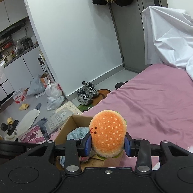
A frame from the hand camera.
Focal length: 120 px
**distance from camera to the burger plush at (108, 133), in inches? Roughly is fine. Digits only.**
5

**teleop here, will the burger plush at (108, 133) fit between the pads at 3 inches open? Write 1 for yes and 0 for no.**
1

